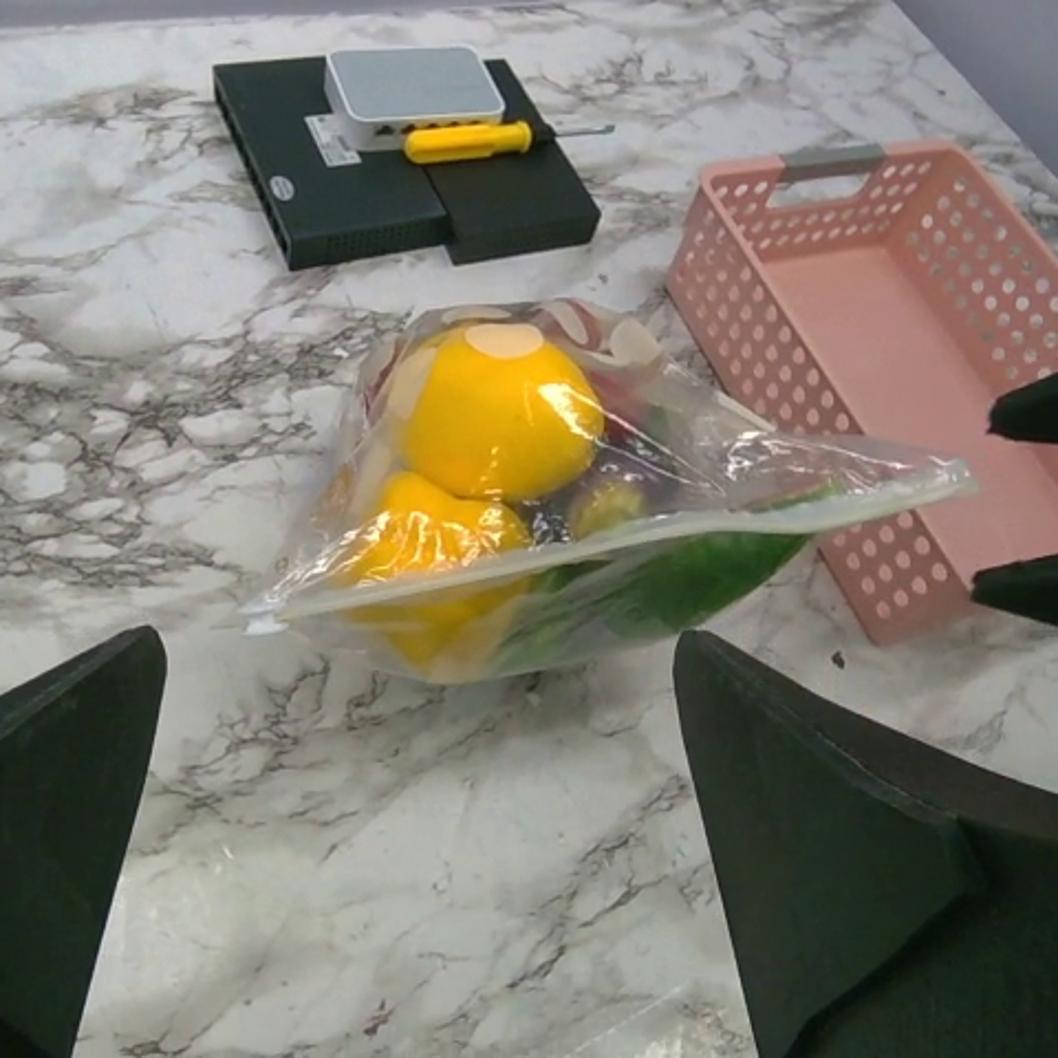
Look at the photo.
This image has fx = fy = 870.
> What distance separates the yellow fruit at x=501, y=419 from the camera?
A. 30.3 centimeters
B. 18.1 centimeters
A. 30.3 centimeters
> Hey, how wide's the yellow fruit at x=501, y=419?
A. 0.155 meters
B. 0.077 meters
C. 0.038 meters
B. 0.077 meters
